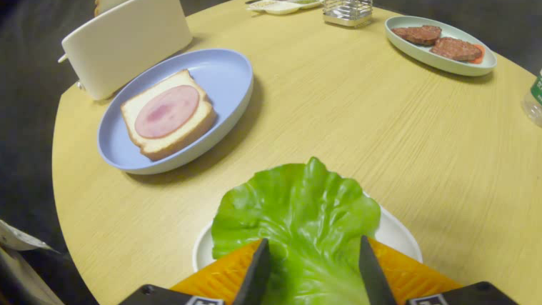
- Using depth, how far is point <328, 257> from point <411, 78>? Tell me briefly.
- About 27.3 cm.
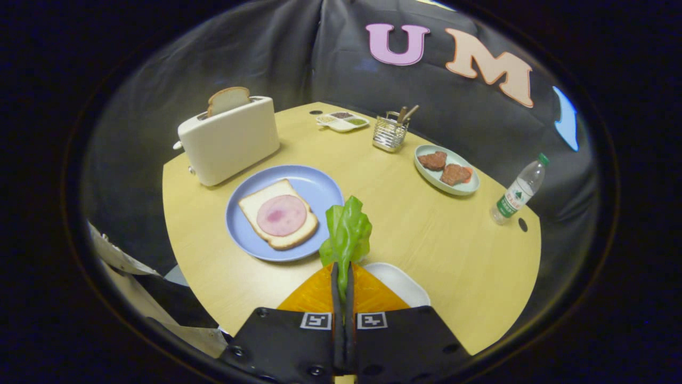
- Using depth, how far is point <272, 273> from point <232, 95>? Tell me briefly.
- About 37.6 cm.
